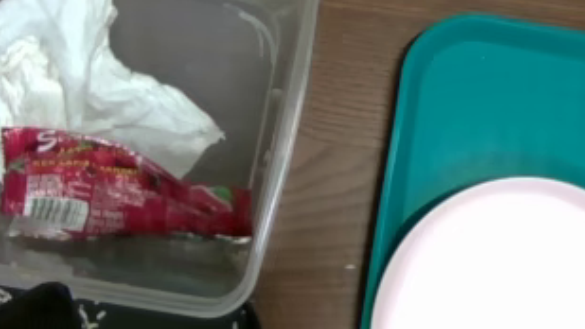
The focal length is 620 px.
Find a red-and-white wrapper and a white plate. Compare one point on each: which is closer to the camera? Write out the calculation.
Red-and-white wrapper: pixel (84, 190), depth ≈ 32.7 cm
White plate: pixel (527, 294), depth ≈ 37.2 cm
Compare the depths: 32.7 < 37.2
Closer to the camera: red-and-white wrapper
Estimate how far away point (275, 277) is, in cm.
36.2
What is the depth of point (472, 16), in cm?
39.1
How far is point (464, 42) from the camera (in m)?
0.398
